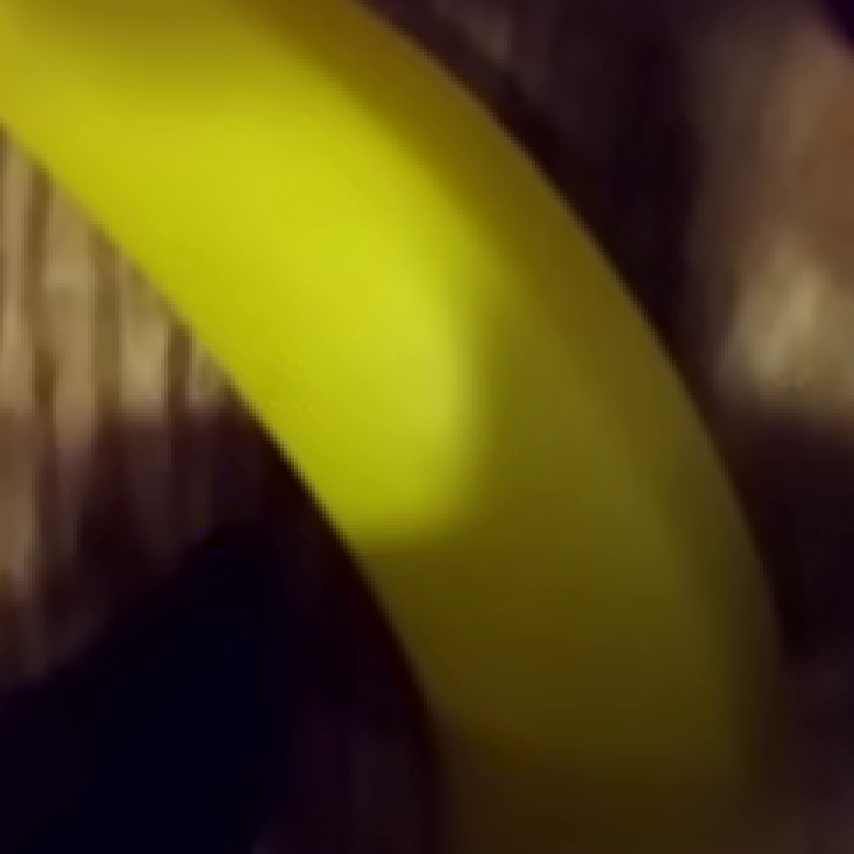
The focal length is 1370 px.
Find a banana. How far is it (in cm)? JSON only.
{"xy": [288, 166], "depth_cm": 9.6}
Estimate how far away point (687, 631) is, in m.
0.10
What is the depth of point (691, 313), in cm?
13.3
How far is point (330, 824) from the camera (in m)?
0.14
